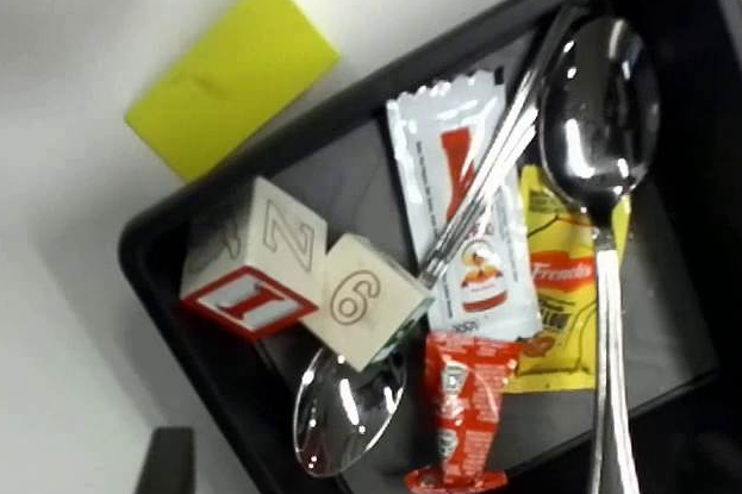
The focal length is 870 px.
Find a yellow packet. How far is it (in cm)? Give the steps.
Pixel: (560, 237)
Edges: (550, 188), (550, 391)
Span in pixels = 391 − 188 = 203 px
Physical span ≈ 7.0 cm
Distance from the camera = focal length × physical span / span in pixels = 870 × 7.0 / 203 = 30.0 cm
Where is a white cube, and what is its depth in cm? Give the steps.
Pixel: (253, 267)
Edges: (223, 324), (291, 197)
Span in pixels = √((291 − 223)² + (324 − 197)²) = 144 px
Physical span ≈ 4.1 cm
Distance from the camera = focal length × physical span / span in pixels = 870 × 4.1 / 144 = 24.8 cm
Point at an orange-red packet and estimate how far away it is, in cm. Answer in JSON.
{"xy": [471, 362], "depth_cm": 28.7}
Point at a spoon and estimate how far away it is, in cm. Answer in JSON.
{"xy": [597, 132], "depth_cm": 25.6}
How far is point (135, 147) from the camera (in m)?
0.272
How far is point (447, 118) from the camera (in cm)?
26.5
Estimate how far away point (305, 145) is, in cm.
22.4
